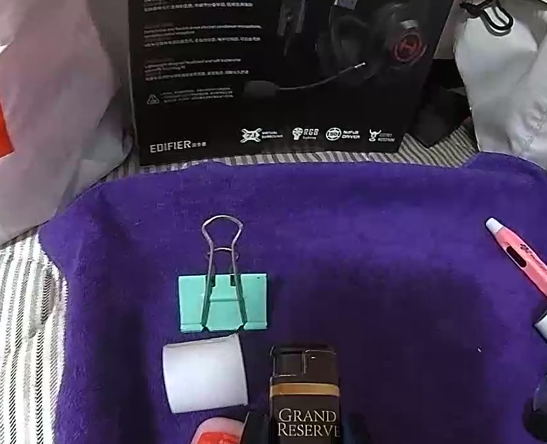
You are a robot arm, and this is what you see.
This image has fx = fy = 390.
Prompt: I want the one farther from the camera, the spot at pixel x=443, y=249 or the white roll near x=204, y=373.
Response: It's the spot at pixel x=443, y=249.

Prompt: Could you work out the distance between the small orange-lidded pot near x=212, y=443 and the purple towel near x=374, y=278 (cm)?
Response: About 12.8 cm apart.

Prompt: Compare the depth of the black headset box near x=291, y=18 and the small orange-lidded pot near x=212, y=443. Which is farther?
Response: Probably the black headset box.

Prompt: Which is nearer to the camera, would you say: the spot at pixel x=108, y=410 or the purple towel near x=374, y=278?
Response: The spot at pixel x=108, y=410 is nearer the lens.

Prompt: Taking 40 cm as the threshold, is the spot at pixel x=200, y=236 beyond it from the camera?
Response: No.

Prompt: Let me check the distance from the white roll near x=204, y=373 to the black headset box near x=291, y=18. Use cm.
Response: Straight line: 20.8 cm.

